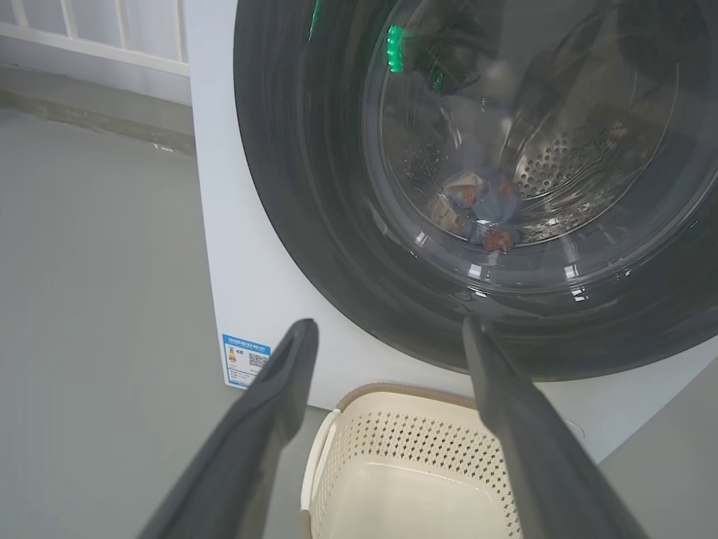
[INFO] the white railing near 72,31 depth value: 44 inches.
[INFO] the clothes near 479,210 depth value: 15 inches.
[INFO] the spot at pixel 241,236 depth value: 16 inches.
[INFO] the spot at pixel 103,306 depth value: 27 inches.
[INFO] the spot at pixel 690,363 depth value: 14 inches.
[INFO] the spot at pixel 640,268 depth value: 12 inches.
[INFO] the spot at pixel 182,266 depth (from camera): 31 inches.
